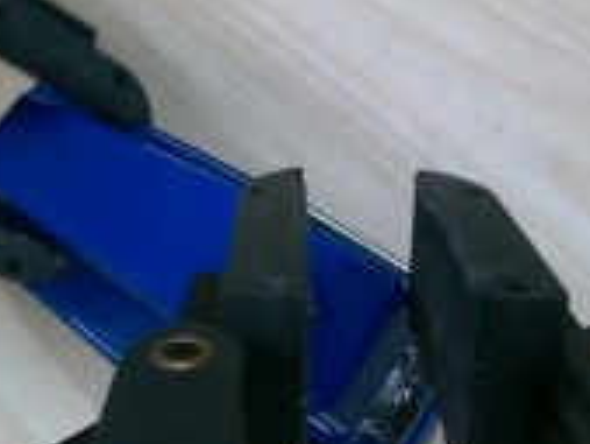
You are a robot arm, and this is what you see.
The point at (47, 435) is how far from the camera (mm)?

183 mm

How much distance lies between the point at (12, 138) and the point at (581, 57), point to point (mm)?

146 mm

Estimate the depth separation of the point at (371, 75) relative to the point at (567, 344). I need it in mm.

131 mm

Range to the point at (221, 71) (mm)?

211 mm

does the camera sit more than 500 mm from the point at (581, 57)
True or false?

false

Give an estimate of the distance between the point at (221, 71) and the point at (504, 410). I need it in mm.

152 mm

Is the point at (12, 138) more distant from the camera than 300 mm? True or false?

false

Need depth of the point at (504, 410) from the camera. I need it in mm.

78 mm

